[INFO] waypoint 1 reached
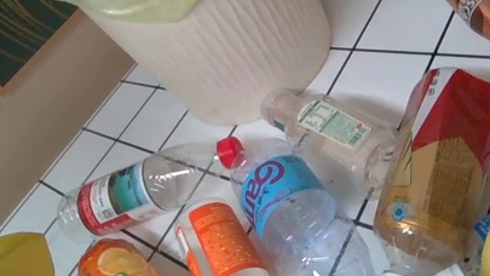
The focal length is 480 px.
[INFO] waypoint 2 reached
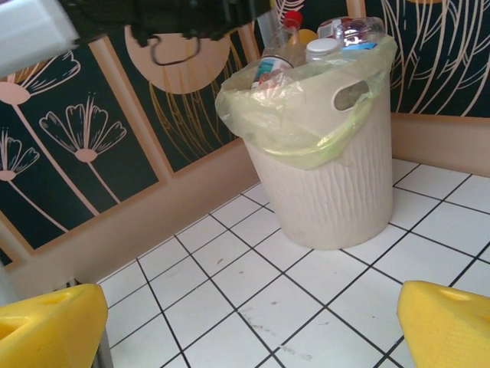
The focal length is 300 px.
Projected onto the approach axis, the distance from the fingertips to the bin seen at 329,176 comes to 32.3 cm.
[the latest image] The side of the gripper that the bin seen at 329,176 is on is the right.
